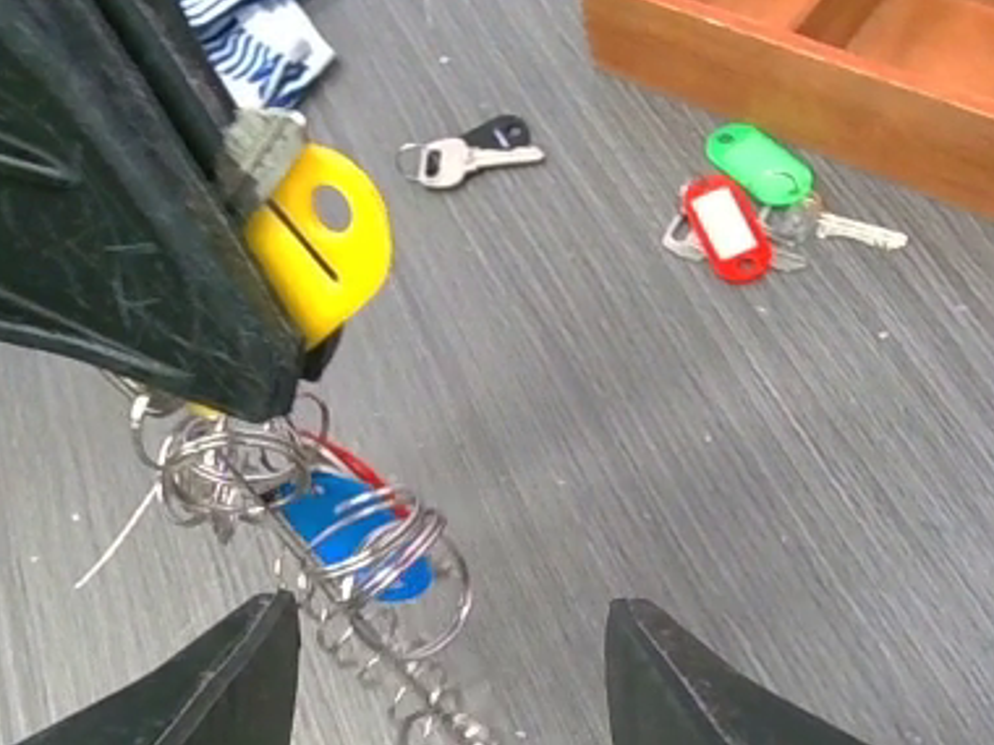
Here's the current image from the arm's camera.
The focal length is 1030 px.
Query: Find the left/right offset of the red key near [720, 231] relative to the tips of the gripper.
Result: right 9.8 cm
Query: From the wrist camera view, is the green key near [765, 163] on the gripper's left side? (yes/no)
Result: no
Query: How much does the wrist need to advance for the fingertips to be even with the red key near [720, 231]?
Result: about 24.1 cm
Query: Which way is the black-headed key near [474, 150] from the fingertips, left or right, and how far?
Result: right 0.6 cm
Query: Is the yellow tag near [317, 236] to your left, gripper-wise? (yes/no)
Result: yes
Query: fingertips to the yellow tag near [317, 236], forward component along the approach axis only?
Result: about 2.0 cm
